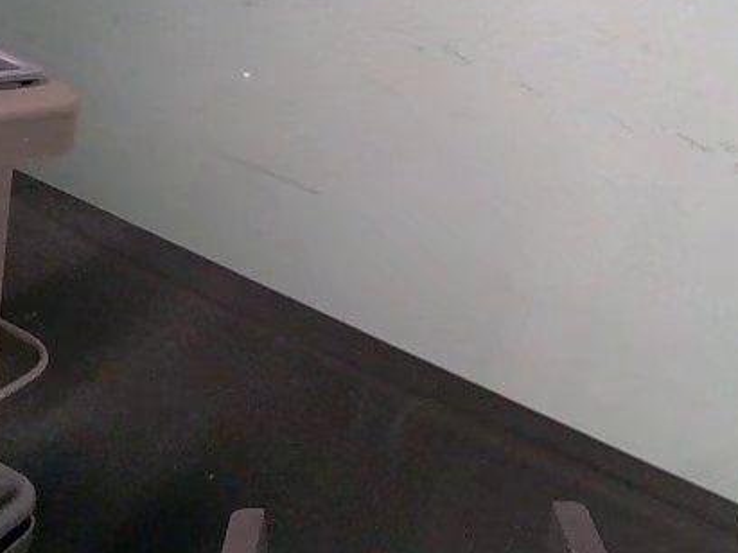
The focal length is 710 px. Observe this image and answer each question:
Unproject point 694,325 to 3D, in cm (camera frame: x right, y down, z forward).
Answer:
(30.5, 4.6, 66.6)

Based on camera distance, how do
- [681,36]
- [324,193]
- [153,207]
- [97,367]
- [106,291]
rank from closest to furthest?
[97,367] < [106,291] < [681,36] < [324,193] < [153,207]

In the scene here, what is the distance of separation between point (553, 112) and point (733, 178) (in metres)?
0.163

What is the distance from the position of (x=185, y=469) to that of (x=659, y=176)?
499 millimetres

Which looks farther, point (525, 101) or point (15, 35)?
point (15, 35)

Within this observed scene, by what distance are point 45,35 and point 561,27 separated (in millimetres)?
546

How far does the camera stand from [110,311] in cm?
37.4

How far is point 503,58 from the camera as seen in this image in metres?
0.632

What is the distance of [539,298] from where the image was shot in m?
0.710

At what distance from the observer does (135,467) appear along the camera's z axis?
11.60 inches

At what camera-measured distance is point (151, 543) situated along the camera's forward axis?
0.266 metres

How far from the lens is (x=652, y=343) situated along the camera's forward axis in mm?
687

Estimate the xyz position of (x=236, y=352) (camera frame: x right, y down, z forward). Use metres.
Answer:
(-0.071, 0.041, 0.377)

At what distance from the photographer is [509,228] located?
69.2 centimetres

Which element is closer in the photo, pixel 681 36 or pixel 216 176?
pixel 681 36

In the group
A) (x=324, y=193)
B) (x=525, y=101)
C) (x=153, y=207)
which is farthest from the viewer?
(x=153, y=207)

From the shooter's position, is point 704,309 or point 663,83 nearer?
point 663,83

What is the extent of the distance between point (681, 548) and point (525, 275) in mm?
379

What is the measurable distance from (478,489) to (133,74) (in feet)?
1.972

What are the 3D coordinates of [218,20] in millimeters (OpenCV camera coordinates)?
(-151, -256, 701)

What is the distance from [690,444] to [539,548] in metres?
0.460

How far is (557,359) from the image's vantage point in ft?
2.390

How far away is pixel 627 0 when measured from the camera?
1.914 feet
